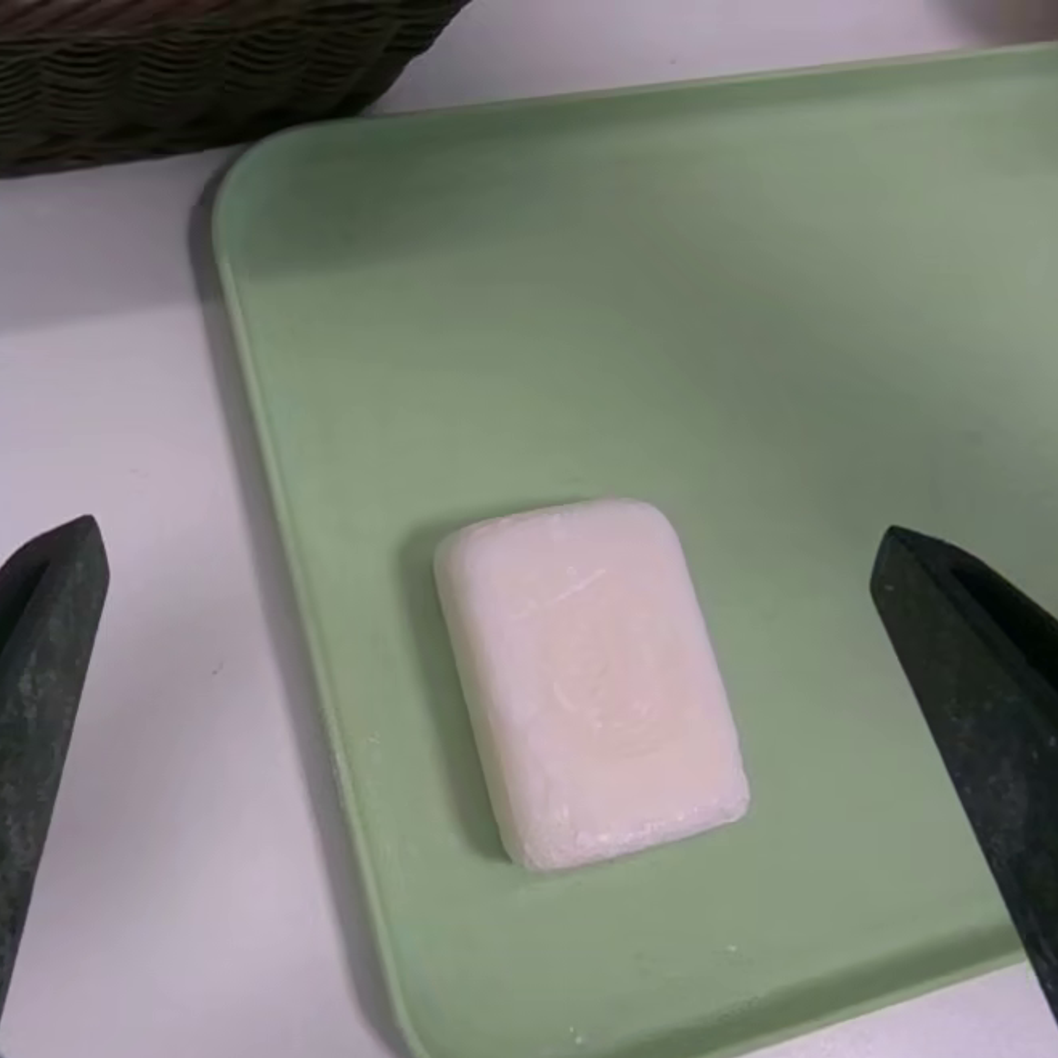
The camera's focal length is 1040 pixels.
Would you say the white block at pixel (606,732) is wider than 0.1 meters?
nope
